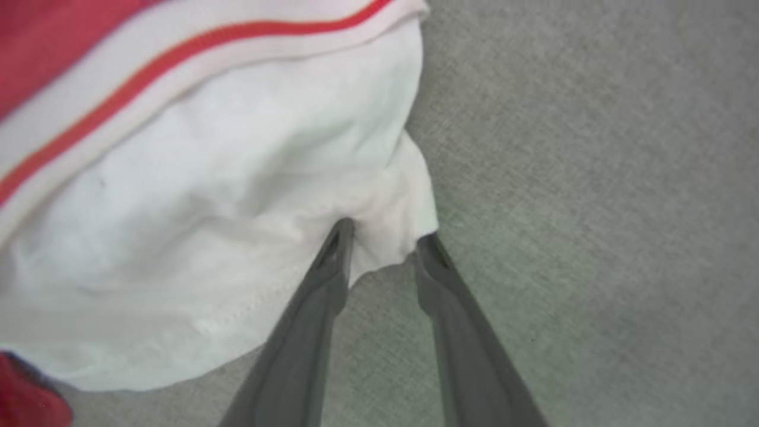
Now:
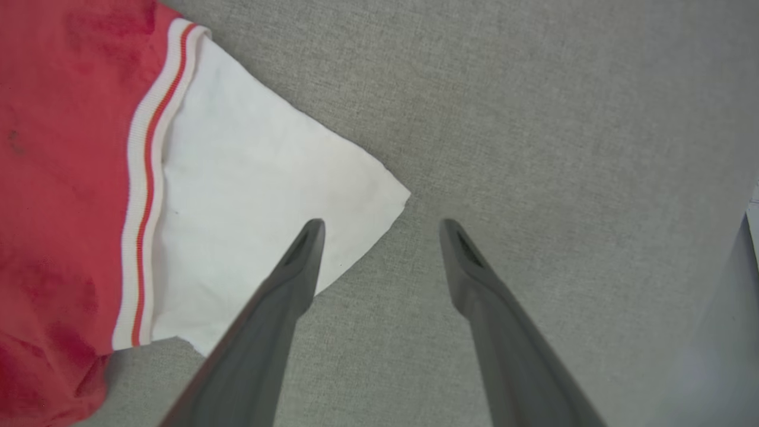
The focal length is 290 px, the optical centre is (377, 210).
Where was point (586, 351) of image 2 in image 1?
out of view
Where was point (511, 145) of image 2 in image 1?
out of view
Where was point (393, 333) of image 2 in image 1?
out of view
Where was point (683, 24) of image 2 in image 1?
out of view
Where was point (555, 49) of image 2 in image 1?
out of view
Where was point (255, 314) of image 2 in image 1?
on the gripper
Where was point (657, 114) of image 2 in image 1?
out of view
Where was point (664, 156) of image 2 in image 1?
out of view
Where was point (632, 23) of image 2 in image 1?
out of view
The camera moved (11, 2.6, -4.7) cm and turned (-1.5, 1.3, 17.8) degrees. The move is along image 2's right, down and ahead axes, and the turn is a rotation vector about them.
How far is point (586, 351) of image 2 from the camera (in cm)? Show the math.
In image 1: out of view, so can't triangulate
Depth ≈ 19.3 cm
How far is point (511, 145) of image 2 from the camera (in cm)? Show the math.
In image 1: out of view, so can't triangulate
Depth ≈ 16.2 cm
